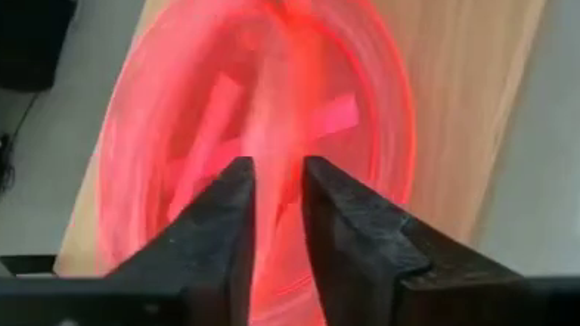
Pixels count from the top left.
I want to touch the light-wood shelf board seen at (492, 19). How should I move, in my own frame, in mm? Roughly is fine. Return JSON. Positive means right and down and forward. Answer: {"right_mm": 68, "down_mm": -27, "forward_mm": 53}
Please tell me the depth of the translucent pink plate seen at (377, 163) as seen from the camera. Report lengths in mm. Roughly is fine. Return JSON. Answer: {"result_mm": 158}
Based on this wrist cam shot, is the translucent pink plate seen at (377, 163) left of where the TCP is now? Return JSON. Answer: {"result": false}
